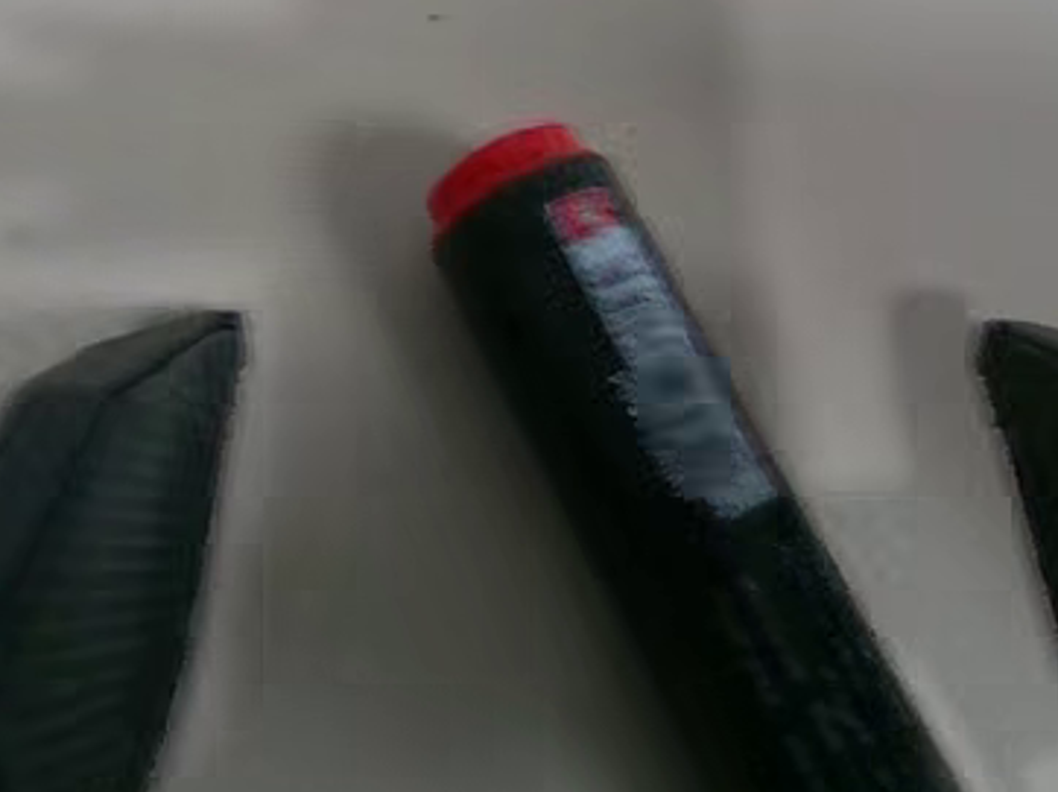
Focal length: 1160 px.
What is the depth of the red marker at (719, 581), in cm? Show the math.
True span ≈ 1.7 cm
Edges: (632, 631), (813, 529)
Apparent span = √((813 - 632)² + (631 - 529)²) = 208 px
Depth = focal length · true span / apparent span = 1160 · 1.7 / 208 = 9.5 cm
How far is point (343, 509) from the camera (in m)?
0.10
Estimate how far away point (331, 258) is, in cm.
11.0
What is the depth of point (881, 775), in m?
0.09
